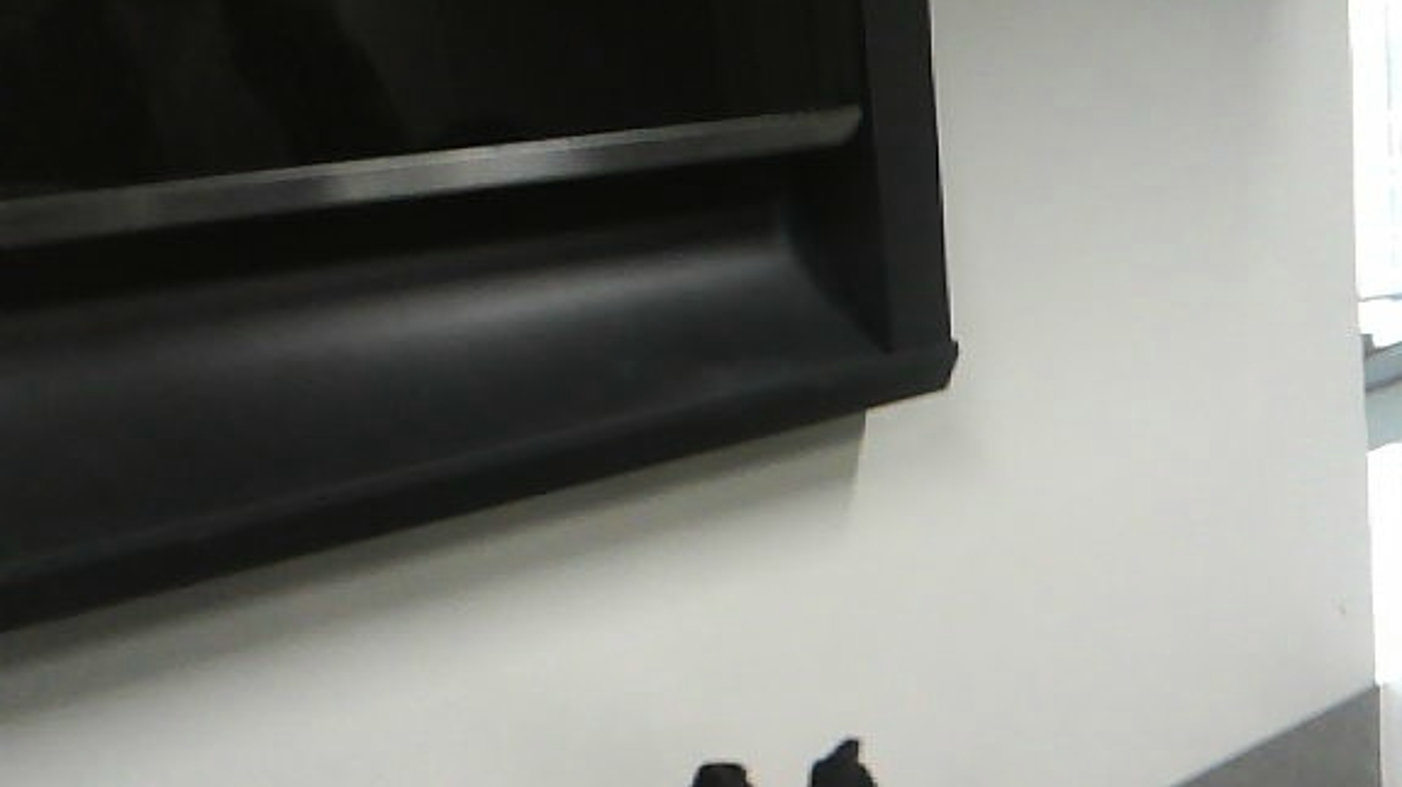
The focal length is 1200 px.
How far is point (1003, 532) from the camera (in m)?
0.65
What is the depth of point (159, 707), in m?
0.45
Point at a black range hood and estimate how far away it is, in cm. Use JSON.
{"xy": [327, 347], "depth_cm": 43.9}
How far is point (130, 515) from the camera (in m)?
0.40
